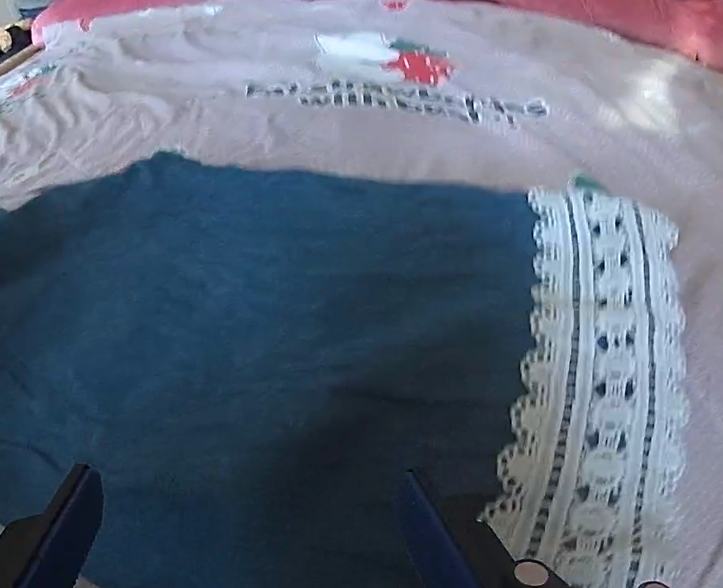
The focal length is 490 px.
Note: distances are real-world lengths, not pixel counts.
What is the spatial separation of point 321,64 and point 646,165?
30.5 cm

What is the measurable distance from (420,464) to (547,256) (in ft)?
0.341

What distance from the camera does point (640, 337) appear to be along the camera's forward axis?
161 millimetres

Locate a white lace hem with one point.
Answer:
(601, 367)

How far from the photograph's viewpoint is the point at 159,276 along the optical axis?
215mm

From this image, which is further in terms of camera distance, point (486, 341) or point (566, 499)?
point (486, 341)

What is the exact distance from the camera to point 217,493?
145 millimetres

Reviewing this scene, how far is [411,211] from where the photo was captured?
0.732 feet

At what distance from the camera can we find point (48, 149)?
378 millimetres

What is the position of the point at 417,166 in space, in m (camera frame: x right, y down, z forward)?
(0.037, -0.079, 0.294)

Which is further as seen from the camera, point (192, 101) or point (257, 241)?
point (192, 101)

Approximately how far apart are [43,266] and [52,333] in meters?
0.057

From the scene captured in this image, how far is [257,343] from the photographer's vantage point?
182 mm

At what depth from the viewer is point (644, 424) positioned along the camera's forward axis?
14.1 cm

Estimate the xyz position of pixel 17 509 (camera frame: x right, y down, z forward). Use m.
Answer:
(-0.131, 0.083, 0.140)

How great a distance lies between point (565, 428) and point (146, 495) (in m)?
0.146

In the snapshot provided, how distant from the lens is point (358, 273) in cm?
20.2

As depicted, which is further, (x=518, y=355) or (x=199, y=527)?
(x=518, y=355)
